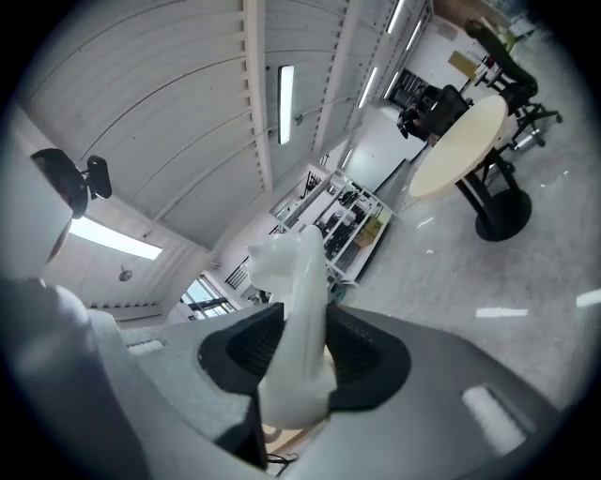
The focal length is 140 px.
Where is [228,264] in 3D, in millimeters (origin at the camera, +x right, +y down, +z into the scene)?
(-3105, 1126, 5208)

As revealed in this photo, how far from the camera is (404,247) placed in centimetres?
166.9

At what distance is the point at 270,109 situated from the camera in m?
1.47

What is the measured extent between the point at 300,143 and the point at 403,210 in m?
2.48

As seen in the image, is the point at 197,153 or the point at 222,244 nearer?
the point at 197,153

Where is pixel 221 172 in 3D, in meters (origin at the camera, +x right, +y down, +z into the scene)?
(-1.126, -0.842, 1.624)

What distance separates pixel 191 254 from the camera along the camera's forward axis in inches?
82.01

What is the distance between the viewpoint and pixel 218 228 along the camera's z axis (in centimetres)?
229.8

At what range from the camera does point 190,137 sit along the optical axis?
0.97m

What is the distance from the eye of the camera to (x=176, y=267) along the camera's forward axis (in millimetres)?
1903

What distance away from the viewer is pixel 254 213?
2.67 meters

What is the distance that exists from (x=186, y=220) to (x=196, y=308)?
306.1 cm

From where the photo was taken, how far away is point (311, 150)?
125.48 inches

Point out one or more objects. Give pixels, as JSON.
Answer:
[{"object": "soap dish", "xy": [296, 320]}]

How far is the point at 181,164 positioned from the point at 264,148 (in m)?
1.07

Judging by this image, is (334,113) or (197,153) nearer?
(197,153)

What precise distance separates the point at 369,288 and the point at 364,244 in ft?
3.05

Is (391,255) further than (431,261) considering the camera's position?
Yes
